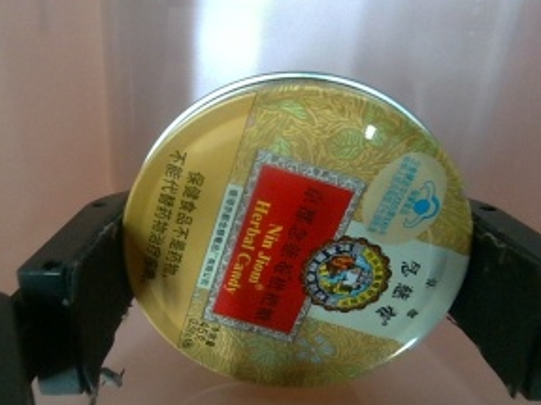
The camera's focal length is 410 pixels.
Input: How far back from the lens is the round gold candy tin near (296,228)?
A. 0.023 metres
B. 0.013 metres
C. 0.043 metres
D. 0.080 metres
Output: D
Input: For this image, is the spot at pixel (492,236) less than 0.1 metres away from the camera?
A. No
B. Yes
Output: B
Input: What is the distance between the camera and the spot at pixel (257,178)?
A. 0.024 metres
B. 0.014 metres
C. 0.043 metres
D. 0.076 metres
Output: D
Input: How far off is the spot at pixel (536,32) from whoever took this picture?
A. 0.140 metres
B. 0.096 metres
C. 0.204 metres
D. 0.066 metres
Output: A
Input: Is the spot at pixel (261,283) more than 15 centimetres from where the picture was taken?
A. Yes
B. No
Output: B
